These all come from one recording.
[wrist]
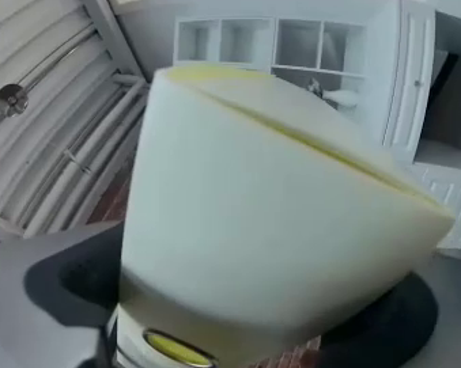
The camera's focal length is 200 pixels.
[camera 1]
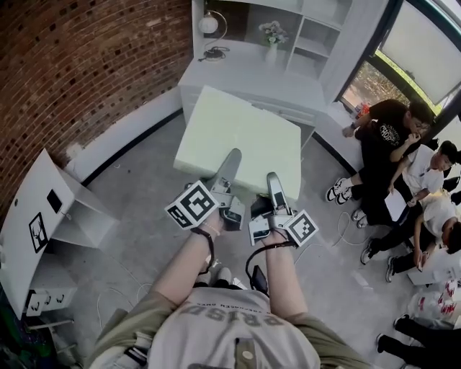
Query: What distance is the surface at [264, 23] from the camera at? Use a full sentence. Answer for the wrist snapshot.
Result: The camera's distance to the surface at [264, 23] comes out to 91.9 centimetres.
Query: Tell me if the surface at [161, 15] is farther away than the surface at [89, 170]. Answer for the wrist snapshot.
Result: no
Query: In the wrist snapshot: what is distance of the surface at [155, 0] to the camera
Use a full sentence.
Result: The camera is separated from the surface at [155, 0] by 103.7 centimetres.
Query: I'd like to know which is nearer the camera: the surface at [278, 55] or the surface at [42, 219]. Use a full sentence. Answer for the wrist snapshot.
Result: From the camera's viewpoint, the closer of the surface at [278, 55] and the surface at [42, 219] is the surface at [278, 55].
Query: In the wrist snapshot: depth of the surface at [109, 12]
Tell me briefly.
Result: The surface at [109, 12] is at a depth of 114.2 centimetres.
